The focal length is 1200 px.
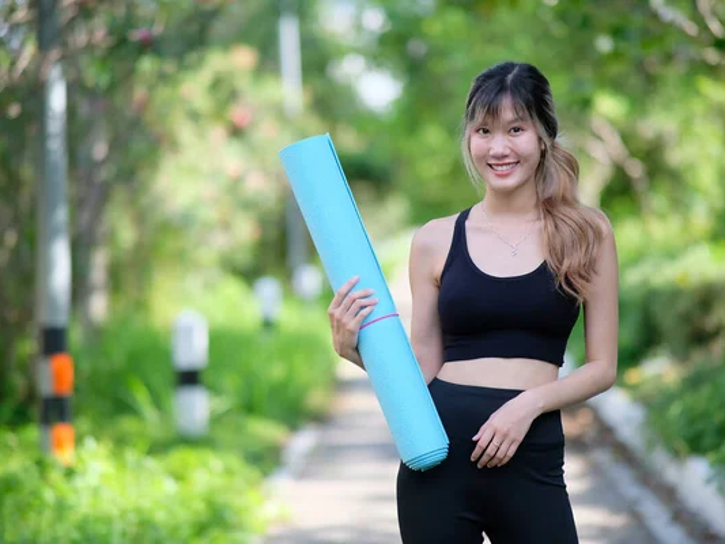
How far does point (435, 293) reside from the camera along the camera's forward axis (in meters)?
2.98

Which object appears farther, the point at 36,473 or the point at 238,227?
the point at 238,227

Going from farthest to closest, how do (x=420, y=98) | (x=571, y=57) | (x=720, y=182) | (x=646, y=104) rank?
(x=420, y=98) > (x=720, y=182) > (x=646, y=104) > (x=571, y=57)

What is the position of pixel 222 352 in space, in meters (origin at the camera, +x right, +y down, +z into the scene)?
(-1.41, 0.82, 12.13)

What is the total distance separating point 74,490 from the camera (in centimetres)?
643

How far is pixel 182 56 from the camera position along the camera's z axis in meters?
8.26

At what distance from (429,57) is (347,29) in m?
17.2

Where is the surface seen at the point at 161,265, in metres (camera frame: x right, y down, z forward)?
(-2.78, -0.08, 16.59)

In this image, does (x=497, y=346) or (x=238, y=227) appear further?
(x=238, y=227)

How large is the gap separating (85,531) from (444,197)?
2563cm

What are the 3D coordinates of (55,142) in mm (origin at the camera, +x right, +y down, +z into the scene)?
(-1823, -770, 7133)

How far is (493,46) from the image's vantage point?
15.5 m

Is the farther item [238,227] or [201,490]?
[238,227]

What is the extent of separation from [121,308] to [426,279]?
12256mm

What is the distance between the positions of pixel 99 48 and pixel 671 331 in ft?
17.7

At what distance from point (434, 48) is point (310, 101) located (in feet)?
39.9

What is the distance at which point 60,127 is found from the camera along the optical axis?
23.5ft

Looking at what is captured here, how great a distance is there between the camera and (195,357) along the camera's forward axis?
8510 millimetres

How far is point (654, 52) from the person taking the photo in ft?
26.0

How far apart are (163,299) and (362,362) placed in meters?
13.4

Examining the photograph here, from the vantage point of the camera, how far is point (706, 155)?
17.3 m

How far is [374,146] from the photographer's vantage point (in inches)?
1347

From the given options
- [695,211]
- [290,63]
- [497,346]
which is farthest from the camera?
[290,63]
